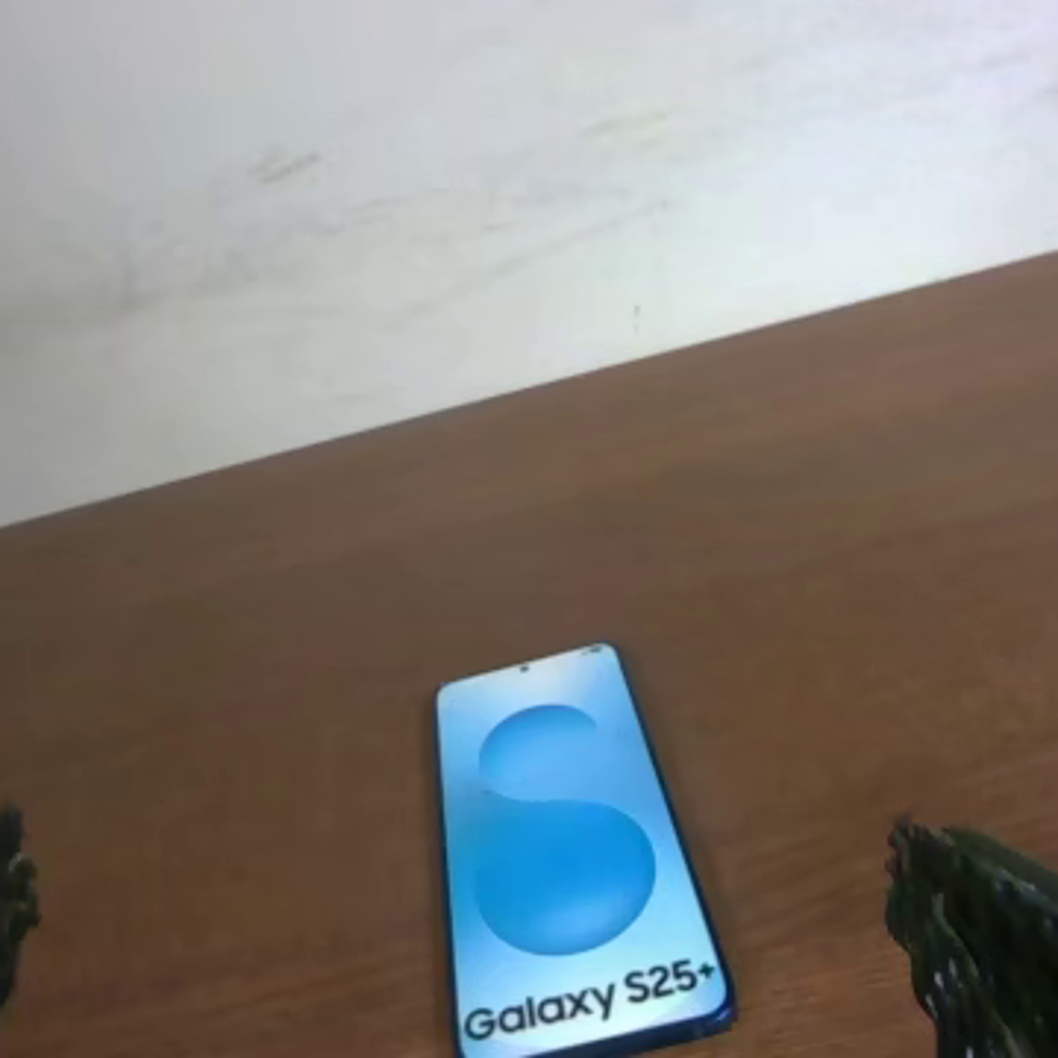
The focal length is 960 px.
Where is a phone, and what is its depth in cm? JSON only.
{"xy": [586, 944], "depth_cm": 26.8}
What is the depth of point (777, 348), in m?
0.589
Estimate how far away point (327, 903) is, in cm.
31.2
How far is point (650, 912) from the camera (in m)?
0.272
